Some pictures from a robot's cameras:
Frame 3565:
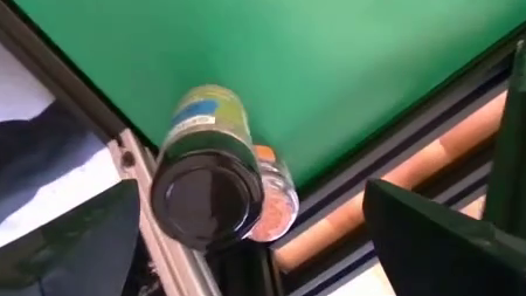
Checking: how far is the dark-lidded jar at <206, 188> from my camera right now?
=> 5.8 inches
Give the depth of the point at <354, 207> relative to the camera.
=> 11.0 inches
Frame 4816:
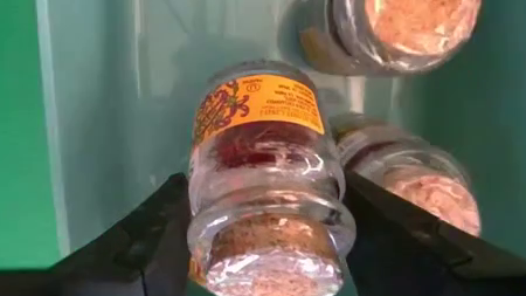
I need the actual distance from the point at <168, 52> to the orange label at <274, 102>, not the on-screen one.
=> 2.7 inches
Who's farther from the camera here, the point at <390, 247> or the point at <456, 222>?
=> The point at <456, 222>
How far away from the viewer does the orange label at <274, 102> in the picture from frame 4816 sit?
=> 3.8 inches
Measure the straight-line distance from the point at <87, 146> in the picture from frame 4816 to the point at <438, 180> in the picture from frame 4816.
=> 4.0 inches
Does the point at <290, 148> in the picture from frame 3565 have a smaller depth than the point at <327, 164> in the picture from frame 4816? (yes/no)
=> No
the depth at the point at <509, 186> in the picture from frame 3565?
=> 6.7 inches
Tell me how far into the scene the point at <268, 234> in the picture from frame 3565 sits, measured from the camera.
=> 8.4 inches
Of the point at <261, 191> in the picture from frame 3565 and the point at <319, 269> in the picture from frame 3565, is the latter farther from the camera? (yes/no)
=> Yes
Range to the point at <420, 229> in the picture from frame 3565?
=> 3.6 inches
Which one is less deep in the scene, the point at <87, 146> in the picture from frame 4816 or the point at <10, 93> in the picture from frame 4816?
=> The point at <87, 146> in the picture from frame 4816
